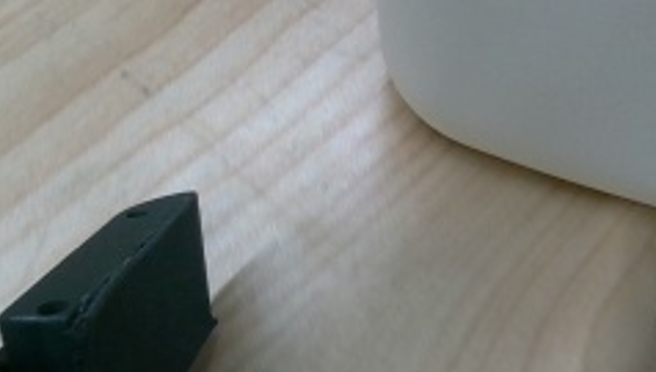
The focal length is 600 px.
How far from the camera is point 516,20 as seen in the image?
0.271 feet

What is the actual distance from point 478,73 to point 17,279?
87 millimetres

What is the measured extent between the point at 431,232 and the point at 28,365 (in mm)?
67

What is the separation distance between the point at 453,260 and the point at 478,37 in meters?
0.039

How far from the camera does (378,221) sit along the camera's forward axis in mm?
110

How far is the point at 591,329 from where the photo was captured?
96 millimetres

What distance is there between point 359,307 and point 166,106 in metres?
0.059

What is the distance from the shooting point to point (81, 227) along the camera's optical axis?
0.377 ft

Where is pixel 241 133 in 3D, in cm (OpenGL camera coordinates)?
(-1.7, 1.0, -12.2)

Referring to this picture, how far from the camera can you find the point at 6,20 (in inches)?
5.64

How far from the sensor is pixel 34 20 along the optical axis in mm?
143

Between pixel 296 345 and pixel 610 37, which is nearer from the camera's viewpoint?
pixel 610 37

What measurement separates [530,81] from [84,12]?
10.3 cm

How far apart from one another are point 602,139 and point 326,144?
0.051 m

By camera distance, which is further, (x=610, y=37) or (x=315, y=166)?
(x=315, y=166)

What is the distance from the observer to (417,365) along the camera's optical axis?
96mm

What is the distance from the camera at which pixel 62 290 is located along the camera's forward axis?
0.219ft

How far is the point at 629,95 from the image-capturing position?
0.084m

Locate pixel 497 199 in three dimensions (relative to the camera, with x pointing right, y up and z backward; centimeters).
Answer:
(3.2, -0.3, -11.0)

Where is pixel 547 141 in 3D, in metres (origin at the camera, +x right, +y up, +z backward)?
(0.037, 0.008, -0.099)

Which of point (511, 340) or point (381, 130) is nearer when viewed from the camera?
point (511, 340)
